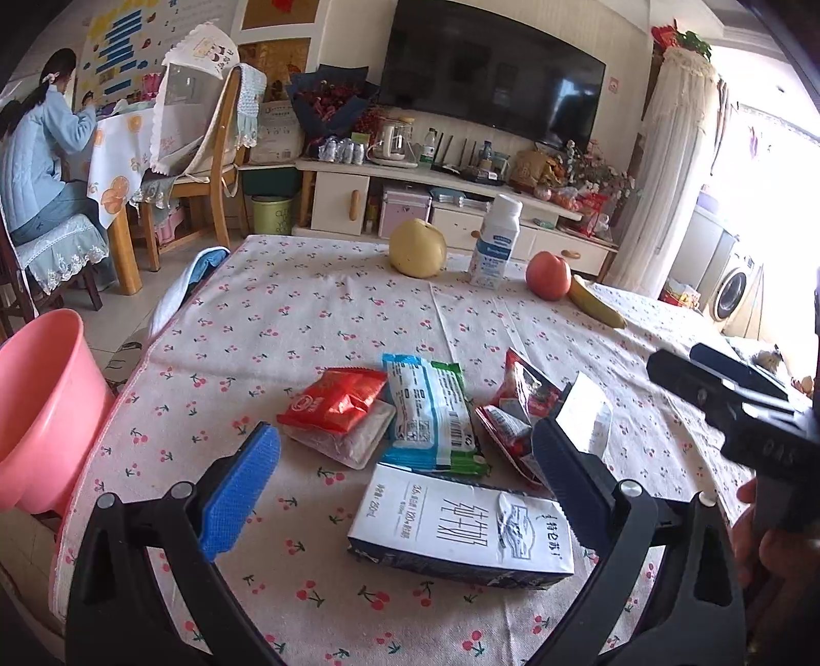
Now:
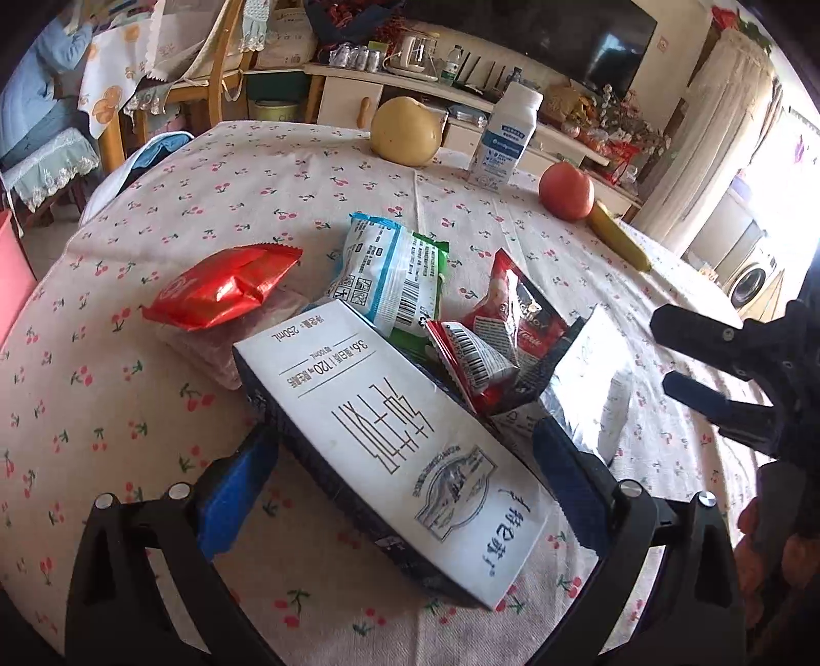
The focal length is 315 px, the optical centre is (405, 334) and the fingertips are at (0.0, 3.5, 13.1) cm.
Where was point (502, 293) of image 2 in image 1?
[515, 380]
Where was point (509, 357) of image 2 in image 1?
[525, 421]
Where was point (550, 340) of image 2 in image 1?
[549, 404]
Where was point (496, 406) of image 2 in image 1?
[522, 452]
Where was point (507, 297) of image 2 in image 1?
[518, 382]
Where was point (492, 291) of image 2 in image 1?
[508, 380]
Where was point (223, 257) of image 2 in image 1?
[331, 379]
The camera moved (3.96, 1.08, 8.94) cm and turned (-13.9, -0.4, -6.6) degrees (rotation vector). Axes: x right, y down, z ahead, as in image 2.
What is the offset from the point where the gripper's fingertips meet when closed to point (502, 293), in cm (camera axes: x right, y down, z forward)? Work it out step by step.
Same point in image 1: (515, 380)
Lens distortion: too large to triangulate
Depth: about 16.9 cm
Right of the camera: about 5.4 cm
Down from the camera: about -2.3 cm
From the fingertips = (right, down, depth) - fingertips = (5.4, -2.3, 16.9) - (0.0, 3.5, 13.1) = (5.4, -5.8, 3.8) cm
Between the fingers? no
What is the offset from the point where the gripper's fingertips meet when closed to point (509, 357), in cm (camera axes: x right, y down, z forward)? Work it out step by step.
Same point in image 1: (525, 421)
Lens distortion: small
With the camera's turn undone = (525, 421) rotated by (13.9, 0.4, 6.6) degrees = (516, 355)
Disparity in x = 516 - 509 = 7 px, too small to triangulate
Depth: about 14.8 cm
Right of the camera: about 5.1 cm
Down from the camera: about 1.1 cm
From the fingertips = (right, down, depth) - fingertips = (5.1, 1.1, 14.8) - (0.0, 3.5, 13.1) = (5.1, -2.4, 1.7) cm
Between the fingers? no
